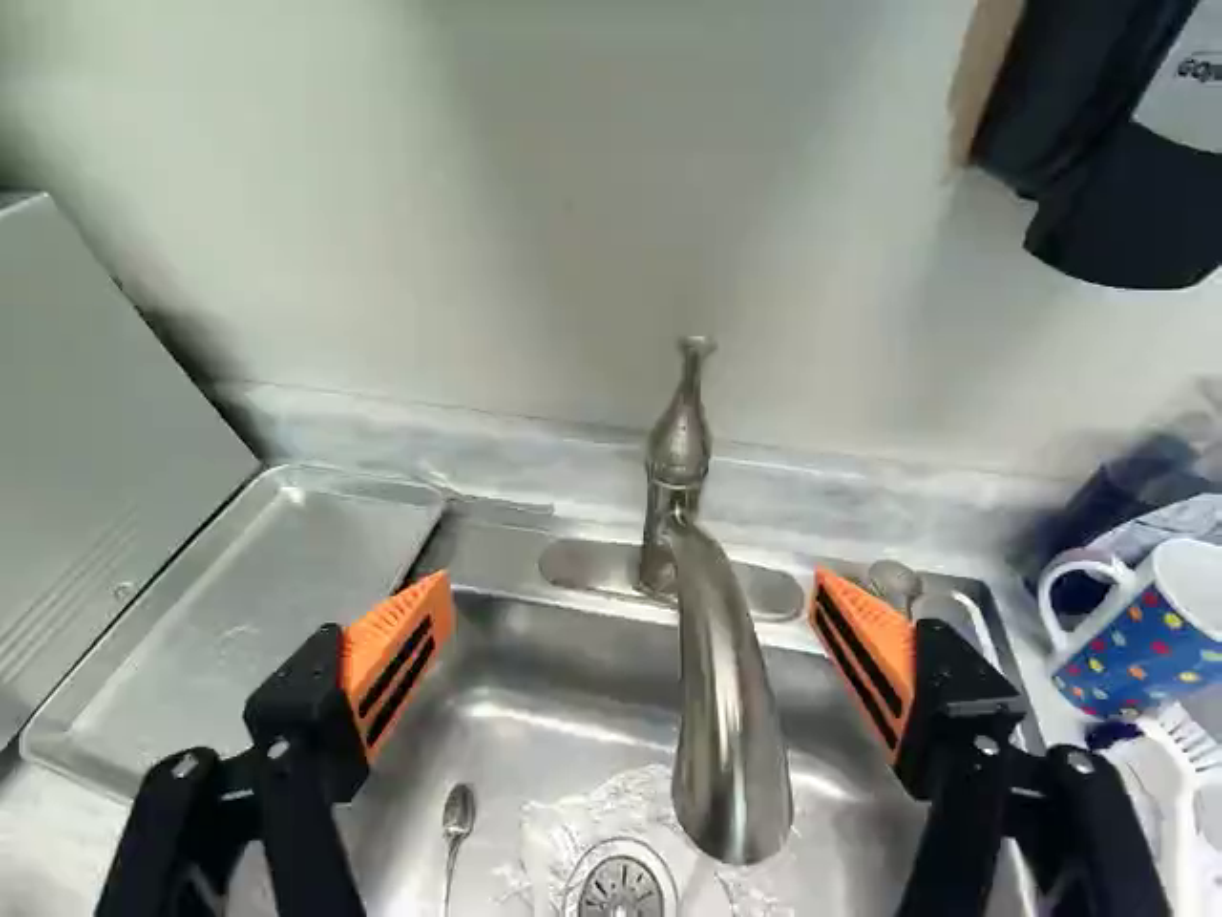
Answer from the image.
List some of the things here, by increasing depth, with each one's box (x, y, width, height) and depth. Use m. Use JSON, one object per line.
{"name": "metal faucet", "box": [638, 336, 154, 529], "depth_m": 0.183}
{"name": "metal spoon", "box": [867, 560, 57, 59], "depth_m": 0.387}
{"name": "sink drain strainer", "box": [565, 839, 113, 78], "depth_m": 0.473}
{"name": "metal tray", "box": [21, 466, 424, 333], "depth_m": 0.485}
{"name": "metal spoon", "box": [441, 783, 36, 134], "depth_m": 0.495}
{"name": "stainless steel sink", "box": [340, 512, 584, 405], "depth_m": 0.546}

